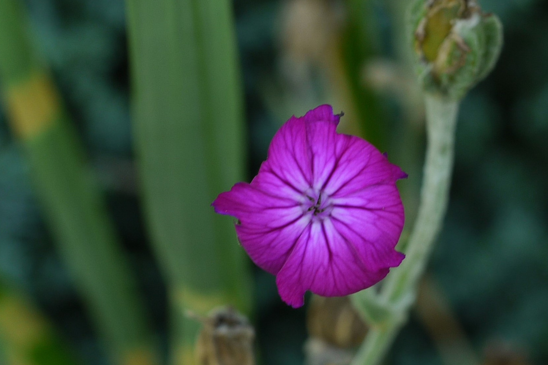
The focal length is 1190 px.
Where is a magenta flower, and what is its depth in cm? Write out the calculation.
Position in the image: (320, 210)
Endpoints: (300, 117), (337, 295)
Size in the image = sqrt((337 - 300)^2 + (295 - 117)^2) = 182 px
Actual size: about 2.3 cm
Distance from the camera = focal length * actual size / size in the image = 1190 * 2.3 / 182 = 15.0 cm
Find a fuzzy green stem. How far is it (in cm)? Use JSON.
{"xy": [396, 283], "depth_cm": 17.9}
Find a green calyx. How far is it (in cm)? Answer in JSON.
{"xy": [452, 40], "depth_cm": 16.3}
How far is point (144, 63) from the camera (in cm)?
18.8
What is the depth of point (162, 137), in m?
0.198
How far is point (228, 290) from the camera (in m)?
0.223
